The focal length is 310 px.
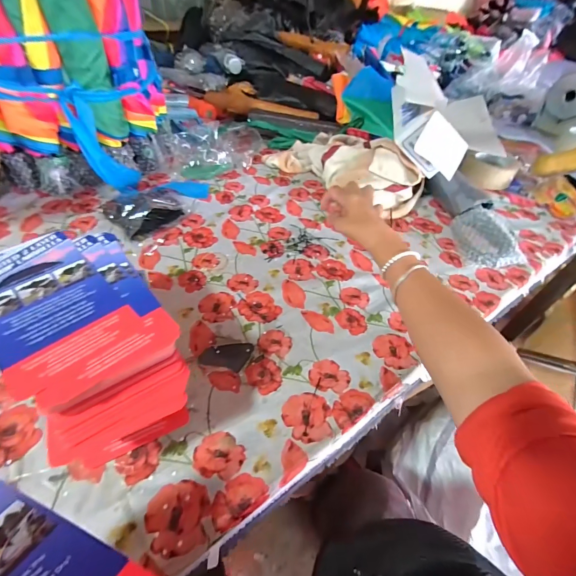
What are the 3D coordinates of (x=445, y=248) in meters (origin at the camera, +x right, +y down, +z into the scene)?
(0.262, -0.065, 0.506)

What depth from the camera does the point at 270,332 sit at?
36.8 cm

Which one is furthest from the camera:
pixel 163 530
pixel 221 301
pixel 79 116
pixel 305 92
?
pixel 305 92

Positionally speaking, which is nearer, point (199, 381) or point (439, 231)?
point (199, 381)

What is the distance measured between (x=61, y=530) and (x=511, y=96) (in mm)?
1192

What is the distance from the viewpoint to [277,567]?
764 millimetres

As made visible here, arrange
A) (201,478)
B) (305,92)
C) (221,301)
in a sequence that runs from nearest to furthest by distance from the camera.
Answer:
(201,478), (221,301), (305,92)

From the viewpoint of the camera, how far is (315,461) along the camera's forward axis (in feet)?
1.06

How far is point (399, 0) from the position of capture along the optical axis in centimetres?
136.6

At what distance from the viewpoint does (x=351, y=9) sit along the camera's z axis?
96.4 centimetres

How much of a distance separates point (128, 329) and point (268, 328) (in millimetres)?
168

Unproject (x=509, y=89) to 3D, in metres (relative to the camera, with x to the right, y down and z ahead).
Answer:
(0.622, -0.558, 0.854)

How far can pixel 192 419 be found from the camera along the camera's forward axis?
291mm

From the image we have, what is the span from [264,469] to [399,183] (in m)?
0.52

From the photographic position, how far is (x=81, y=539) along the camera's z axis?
0.533 feet

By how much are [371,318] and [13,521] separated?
350 millimetres

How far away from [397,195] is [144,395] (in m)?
0.53

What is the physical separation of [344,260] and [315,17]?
882 mm

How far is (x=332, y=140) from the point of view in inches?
26.30

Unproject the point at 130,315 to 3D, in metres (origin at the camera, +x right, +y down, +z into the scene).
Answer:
(-0.128, 0.023, 0.249)

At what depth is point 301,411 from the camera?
0.997ft

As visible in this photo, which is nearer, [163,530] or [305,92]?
[163,530]

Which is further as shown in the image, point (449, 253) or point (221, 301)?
point (449, 253)
